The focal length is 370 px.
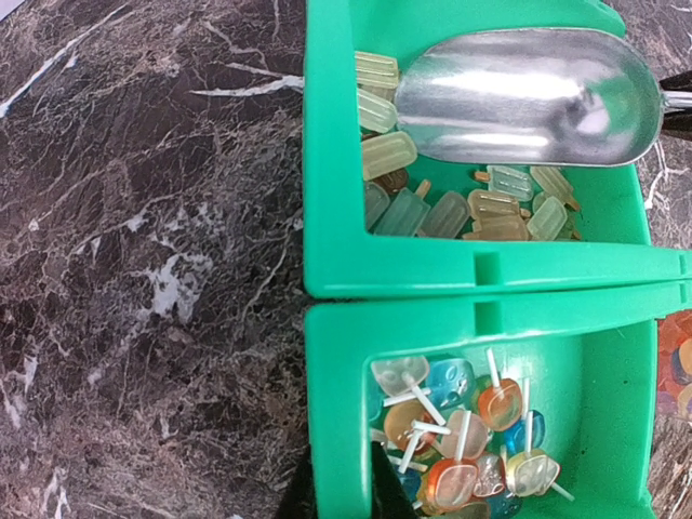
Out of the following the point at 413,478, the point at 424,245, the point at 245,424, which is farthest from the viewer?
the point at 245,424

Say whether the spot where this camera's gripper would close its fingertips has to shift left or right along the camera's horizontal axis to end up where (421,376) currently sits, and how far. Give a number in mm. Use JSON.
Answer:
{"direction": "right", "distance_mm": 29}

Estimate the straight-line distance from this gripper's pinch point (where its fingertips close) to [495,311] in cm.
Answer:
5.8

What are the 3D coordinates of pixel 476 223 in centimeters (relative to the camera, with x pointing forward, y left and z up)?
(15.5, -6.1, 1.6)

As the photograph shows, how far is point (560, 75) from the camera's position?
0.116 m

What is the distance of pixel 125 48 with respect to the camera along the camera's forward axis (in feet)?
0.510

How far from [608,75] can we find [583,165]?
0.133 feet

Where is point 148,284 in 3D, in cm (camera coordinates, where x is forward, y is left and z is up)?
(14.7, 8.2, -1.0)

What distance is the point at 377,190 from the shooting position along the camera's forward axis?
0.148 metres

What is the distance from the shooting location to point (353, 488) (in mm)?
60

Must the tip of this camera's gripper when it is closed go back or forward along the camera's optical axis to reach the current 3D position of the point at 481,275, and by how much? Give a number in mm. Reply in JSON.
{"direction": "back", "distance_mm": 23}

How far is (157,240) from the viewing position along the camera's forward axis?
0.149 metres

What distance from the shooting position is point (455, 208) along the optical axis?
154mm

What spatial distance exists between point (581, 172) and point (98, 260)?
243 mm

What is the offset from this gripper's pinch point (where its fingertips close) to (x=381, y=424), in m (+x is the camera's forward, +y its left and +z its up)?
(0.038, -0.014, -0.007)

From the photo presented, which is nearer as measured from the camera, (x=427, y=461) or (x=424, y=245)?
(x=424, y=245)

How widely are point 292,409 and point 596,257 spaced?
12.8cm

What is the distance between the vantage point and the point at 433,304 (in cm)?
6.6

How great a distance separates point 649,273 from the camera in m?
0.081

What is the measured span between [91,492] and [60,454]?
0.080 feet

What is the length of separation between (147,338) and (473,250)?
13.7 cm

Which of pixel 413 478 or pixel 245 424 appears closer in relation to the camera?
pixel 413 478

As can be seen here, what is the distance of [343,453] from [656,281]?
10.1 cm

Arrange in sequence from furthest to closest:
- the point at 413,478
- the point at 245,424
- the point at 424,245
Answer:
the point at 245,424 > the point at 413,478 > the point at 424,245

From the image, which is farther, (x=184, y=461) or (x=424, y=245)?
(x=184, y=461)

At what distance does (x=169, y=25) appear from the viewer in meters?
0.160

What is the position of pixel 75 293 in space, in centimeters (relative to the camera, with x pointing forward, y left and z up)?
(14.1, 12.1, -1.5)
